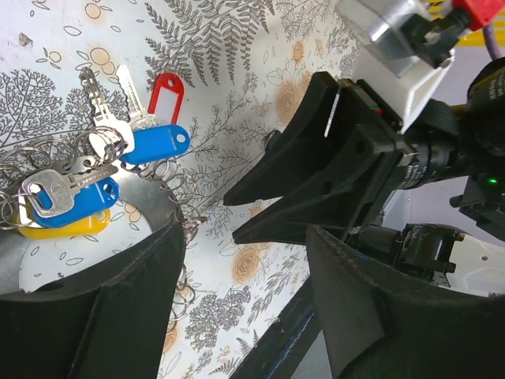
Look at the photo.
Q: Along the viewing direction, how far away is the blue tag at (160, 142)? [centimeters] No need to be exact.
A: Looks like 21 cm.
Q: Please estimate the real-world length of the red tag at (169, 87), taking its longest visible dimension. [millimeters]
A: Around 34 mm, longest side.
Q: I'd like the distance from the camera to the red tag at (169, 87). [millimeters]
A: The depth is 218 mm.
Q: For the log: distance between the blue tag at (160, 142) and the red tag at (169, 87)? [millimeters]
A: 42 mm
